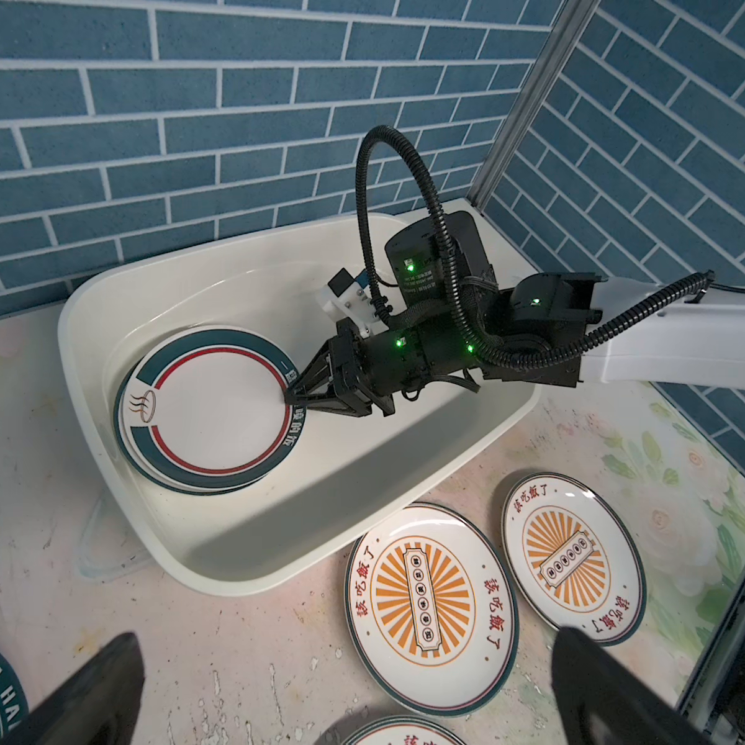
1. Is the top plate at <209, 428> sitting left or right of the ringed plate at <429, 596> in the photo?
Left.
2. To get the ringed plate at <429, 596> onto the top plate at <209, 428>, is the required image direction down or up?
Up.
